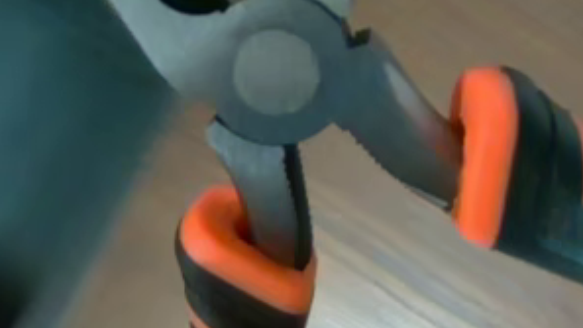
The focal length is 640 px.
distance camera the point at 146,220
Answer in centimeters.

31 cm or so.

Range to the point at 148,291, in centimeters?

I'd estimate 32 cm.

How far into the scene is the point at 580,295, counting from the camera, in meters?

I'd say 0.33 m.

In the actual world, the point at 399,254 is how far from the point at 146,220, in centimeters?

Approximately 13 cm.

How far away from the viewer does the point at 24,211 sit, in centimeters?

I'd estimate 31 cm.

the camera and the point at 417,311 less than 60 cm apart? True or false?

True

